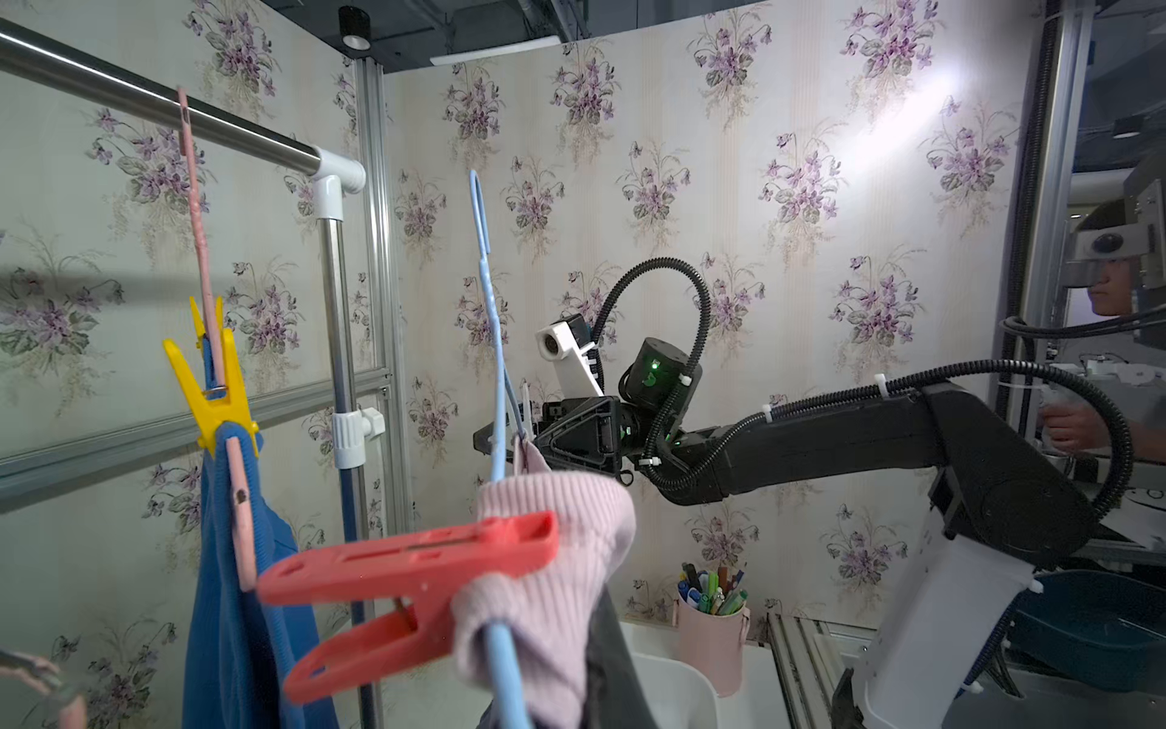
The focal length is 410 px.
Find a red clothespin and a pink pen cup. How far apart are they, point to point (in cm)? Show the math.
Red clothespin: pixel (422, 565), depth ≈ 7.3 cm
Pink pen cup: pixel (710, 633), depth ≈ 55.7 cm
Offset across the image ≈ 38.0 cm
Depth offset = 55.7 - 7.3 = 48.4 cm
Distance = √(offset across the image² + depth offset²) = √(38.0² + 48.4²) = 61.5 cm
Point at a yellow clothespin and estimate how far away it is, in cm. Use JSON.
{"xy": [220, 411], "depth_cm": 17.2}
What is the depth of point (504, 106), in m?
0.743
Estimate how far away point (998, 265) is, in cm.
57.7
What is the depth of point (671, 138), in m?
0.679
